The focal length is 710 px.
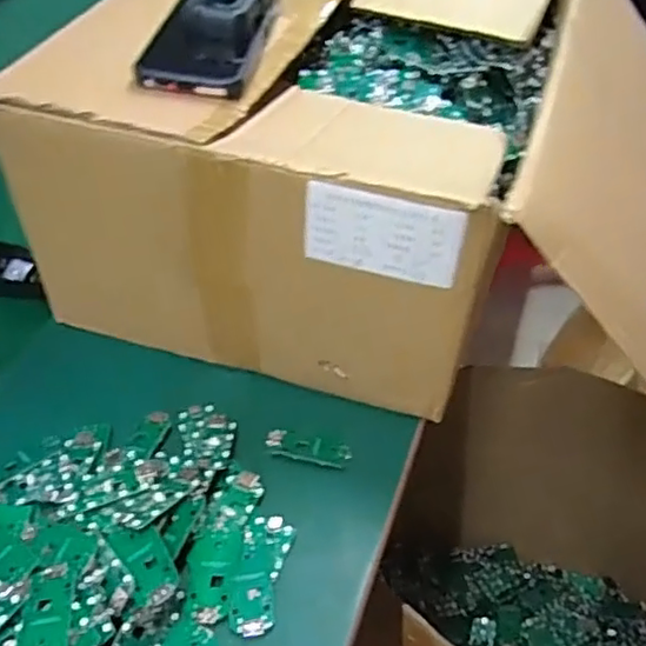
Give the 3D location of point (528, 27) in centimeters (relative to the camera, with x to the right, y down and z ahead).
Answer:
(18.9, -27.0, 67.9)

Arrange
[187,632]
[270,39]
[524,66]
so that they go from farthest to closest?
[524,66]
[270,39]
[187,632]

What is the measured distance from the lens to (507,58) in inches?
27.47

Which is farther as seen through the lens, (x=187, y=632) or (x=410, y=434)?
(x=410, y=434)

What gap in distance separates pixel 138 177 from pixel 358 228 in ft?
0.516

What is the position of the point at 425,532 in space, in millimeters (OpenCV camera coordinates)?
(153, 315, 1047)

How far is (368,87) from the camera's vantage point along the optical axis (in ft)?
2.111

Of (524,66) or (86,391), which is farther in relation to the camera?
(524,66)

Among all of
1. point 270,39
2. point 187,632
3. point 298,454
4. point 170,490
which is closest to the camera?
point 187,632

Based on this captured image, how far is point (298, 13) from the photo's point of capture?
2.108 feet

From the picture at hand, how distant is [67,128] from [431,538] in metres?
0.794

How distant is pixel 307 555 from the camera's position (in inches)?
19.09

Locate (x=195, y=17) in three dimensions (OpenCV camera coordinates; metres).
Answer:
(-0.096, -0.229, 0.556)

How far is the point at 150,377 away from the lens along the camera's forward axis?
627mm

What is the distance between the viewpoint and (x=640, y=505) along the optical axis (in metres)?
0.921

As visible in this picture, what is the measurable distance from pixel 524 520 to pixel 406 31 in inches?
30.33

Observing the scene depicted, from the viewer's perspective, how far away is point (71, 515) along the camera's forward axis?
48.5cm

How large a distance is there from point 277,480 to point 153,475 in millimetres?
90

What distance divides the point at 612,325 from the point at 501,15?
357 millimetres

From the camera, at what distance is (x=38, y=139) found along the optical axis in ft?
1.650

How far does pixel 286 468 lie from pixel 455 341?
158 millimetres

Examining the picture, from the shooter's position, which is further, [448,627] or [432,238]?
[448,627]

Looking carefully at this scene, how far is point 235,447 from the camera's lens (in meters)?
0.544
